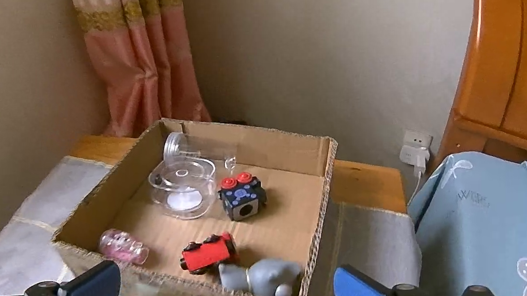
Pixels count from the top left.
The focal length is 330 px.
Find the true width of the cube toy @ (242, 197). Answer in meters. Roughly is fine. I'd put it at 0.05 m.
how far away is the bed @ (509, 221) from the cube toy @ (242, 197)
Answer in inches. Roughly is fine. I'd say 21 in.
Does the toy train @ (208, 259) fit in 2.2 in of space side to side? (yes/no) yes
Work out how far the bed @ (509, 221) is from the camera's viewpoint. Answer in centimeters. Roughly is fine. About 49 cm from the camera.
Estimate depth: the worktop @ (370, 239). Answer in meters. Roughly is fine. Somewhere near 0.38 m.
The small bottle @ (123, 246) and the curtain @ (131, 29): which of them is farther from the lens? The curtain is further away.
